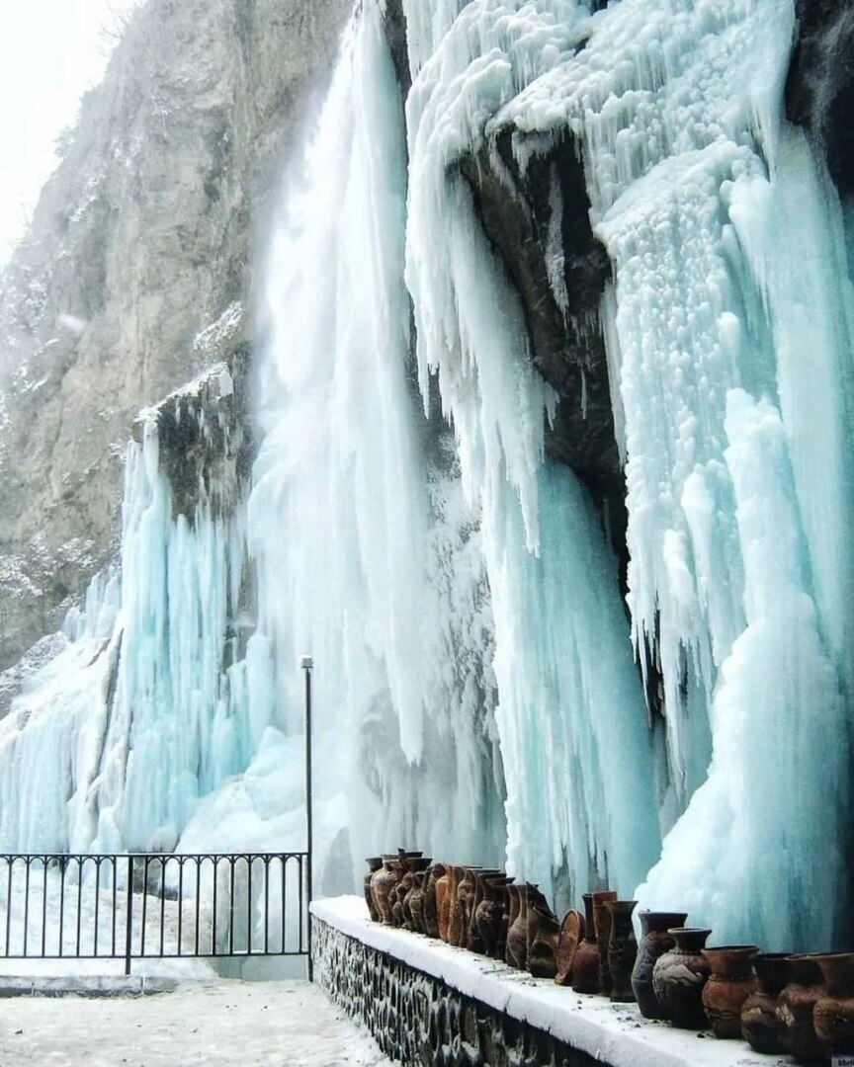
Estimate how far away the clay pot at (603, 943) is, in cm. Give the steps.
Edge pixels: (604, 891), (604, 995)
Real size: about 30.3 cm
Apparent size = 995 - 891 = 104 px
Focal length: about 1150 px
Depth = focal length * real size / apparent size = 1150 * 30.3 / 104 = 335.0 cm
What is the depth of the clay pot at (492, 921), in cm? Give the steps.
Edge pixels: (494, 873), (488, 957)
Real size: about 31.6 cm
Apparent size = sqrt((494 - 488)^2 + (957 - 873)^2) = 84 px
Depth = focal length * real size / apparent size = 1150 * 31.6 / 84 = 432.6 cm
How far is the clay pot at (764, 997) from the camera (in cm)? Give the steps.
Edge pixels: (765, 953), (762, 1053)
Real size: about 21.2 cm
Apparent size = sqrt((765 - 762)^2 + (1053 - 953)^2) = 100 px
Depth = focal length * real size / apparent size = 1150 * 21.2 / 100 = 243.8 cm
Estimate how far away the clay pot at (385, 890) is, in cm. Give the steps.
Edge pixels: (384, 856), (383, 924)
Real size: about 37.9 cm
Apparent size = sqrt((384 - 383)^2 + (924 - 856)^2) = 68 px
Depth = focal length * real size / apparent size = 1150 * 37.9 / 68 = 641.0 cm
